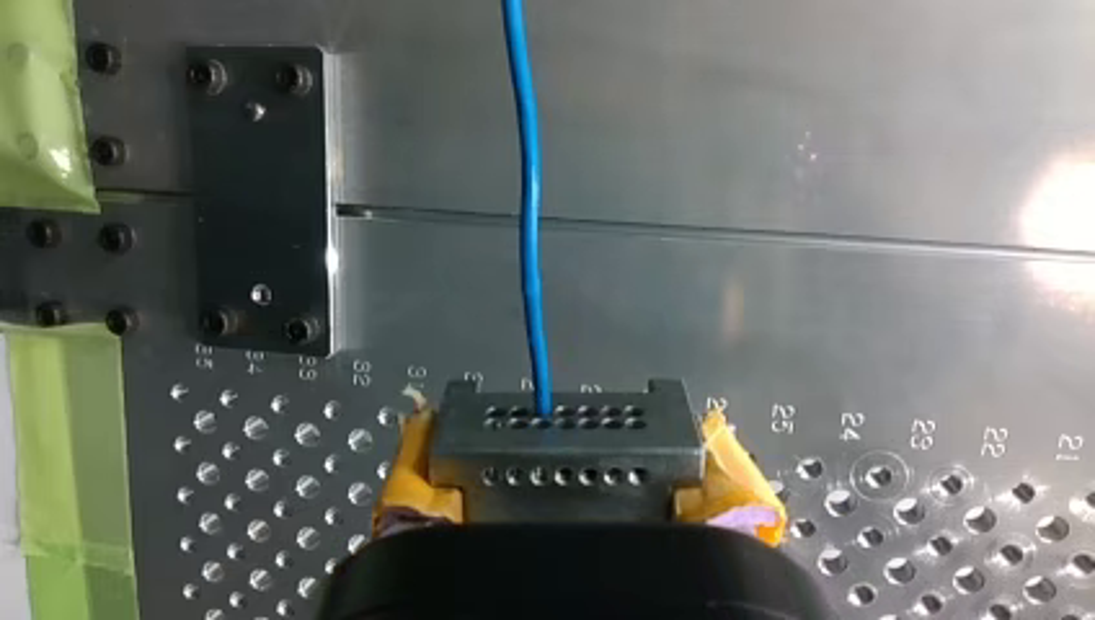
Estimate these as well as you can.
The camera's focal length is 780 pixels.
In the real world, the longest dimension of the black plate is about 98 mm.
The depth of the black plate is 256 mm.
